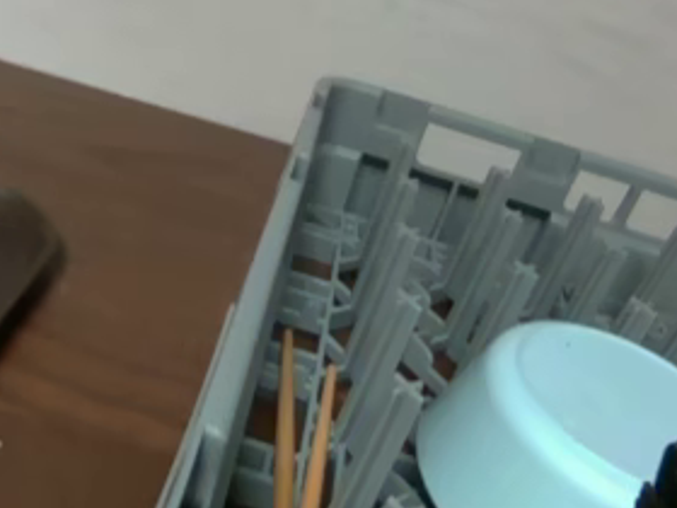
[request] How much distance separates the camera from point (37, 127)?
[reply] 50.9 cm
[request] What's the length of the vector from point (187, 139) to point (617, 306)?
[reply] 30.5 cm
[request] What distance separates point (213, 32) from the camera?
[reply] 56.7 cm
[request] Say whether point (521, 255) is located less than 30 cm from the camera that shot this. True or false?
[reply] False
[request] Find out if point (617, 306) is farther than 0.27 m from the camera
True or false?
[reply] True
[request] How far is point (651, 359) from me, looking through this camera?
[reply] 31.6 cm
